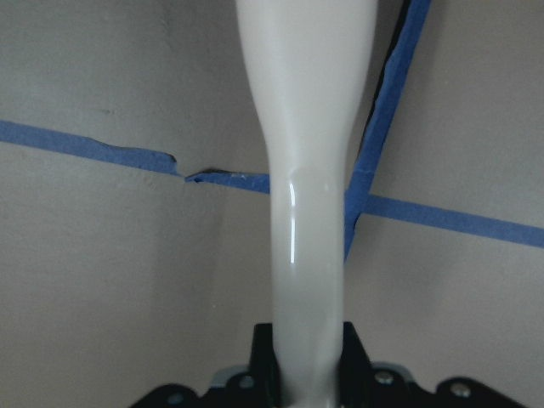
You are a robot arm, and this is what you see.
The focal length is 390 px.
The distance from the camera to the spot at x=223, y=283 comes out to 20.8 cm.
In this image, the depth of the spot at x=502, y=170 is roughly 17.5 cm.
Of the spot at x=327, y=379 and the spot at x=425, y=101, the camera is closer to the spot at x=327, y=379.
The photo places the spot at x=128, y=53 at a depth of 16.0 cm.
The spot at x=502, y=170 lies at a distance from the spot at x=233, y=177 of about 12.1 cm.
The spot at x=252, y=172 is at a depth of 18.1 cm.
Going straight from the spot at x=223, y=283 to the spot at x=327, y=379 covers 9.2 cm.
